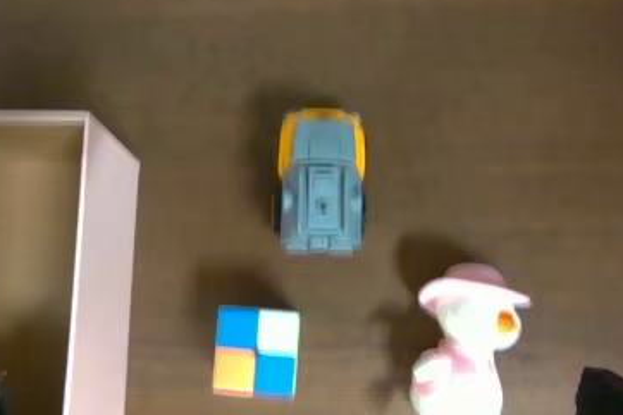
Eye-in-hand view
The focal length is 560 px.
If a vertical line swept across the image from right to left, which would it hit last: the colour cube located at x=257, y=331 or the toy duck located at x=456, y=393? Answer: the colour cube
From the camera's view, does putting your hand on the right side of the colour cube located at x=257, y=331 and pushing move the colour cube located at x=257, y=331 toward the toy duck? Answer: no
